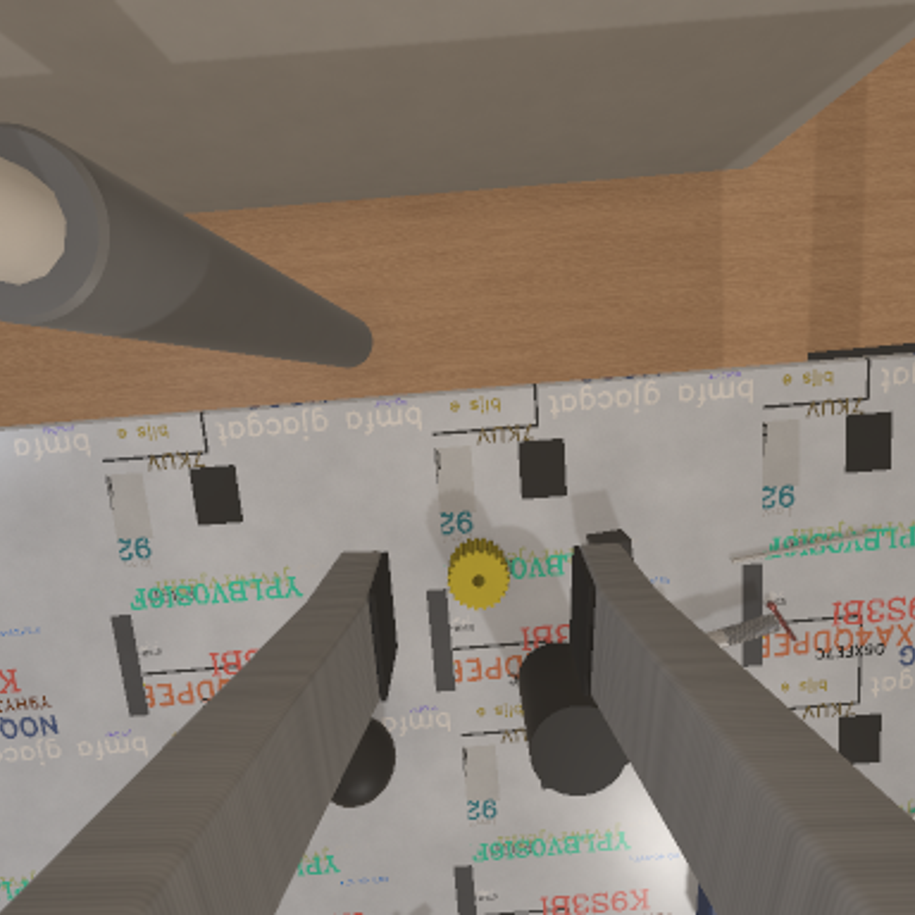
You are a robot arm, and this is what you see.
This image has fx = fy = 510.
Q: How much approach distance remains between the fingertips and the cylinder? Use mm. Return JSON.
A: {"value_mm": 95}
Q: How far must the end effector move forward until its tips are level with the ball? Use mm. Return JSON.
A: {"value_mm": 107}
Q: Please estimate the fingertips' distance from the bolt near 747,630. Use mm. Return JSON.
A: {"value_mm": 237}
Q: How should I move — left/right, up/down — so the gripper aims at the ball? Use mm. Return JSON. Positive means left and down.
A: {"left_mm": 55, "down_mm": 176}
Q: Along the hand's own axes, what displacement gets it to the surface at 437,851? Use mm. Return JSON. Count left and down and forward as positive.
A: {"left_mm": 24, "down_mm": 269, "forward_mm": 128}
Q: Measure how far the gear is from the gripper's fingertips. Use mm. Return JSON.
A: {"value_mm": 162}
